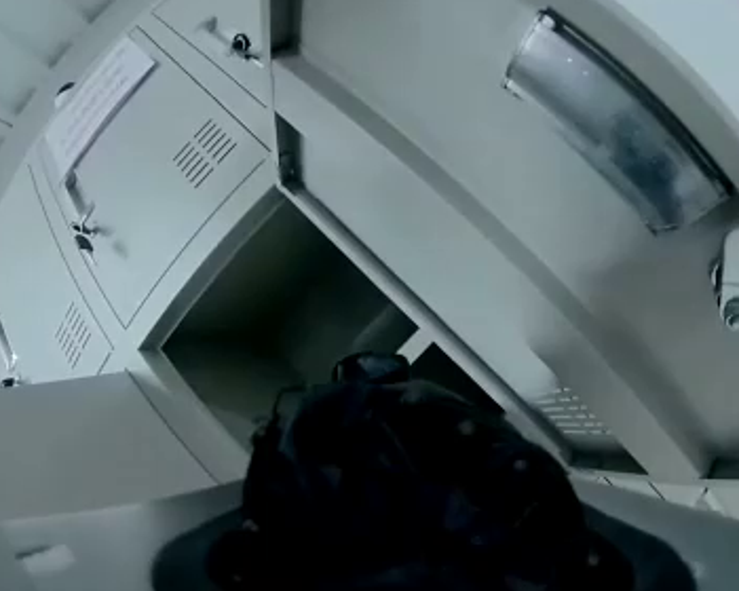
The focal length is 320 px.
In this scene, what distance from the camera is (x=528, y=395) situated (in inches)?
9.72

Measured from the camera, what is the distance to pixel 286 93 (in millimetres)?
196

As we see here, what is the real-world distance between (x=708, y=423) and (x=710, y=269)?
0.338 feet

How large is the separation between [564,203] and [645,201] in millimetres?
34

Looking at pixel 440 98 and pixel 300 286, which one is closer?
pixel 440 98

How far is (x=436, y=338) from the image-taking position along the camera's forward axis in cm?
27.6

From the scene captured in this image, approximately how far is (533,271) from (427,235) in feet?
0.238

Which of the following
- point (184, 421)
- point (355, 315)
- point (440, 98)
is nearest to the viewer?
point (440, 98)

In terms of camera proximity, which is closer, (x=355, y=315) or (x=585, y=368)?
(x=585, y=368)

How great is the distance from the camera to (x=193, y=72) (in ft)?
1.121

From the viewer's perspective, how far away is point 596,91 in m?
0.078

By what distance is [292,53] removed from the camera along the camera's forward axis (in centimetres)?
17.9

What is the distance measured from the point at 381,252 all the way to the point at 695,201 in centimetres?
22.6

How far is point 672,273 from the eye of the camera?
93 millimetres

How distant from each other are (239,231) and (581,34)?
0.317m

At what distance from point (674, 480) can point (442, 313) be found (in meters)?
0.221

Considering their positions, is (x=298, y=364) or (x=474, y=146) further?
(x=298, y=364)

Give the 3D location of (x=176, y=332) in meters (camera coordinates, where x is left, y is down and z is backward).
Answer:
(0.259, 0.046, -0.402)

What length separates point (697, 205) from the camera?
71mm

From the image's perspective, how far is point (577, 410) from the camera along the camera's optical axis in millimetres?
203

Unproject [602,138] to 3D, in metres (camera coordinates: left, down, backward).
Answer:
(-0.078, -0.056, -0.087)

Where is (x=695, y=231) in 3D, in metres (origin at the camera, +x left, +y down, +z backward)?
(-0.113, -0.025, -0.077)

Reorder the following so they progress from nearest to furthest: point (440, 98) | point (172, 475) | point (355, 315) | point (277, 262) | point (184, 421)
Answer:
point (440, 98) < point (172, 475) < point (184, 421) < point (277, 262) < point (355, 315)
